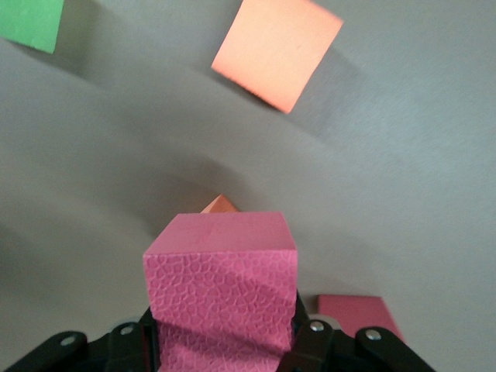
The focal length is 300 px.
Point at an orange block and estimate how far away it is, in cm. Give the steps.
Location: (277, 40)
Edges: (235, 19), (315, 67)
Apparent span = √((315 − 235)² + (67 − 19)²) = 93 px
Actual span ≈ 5.7 cm
Depth = focal length × actual span ÷ apparent span = 300 × 5.7 ÷ 93 = 18.4 cm
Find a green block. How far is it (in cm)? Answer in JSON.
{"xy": [29, 22], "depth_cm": 22.4}
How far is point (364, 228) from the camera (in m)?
0.267
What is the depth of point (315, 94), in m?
0.242
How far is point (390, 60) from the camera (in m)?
0.231
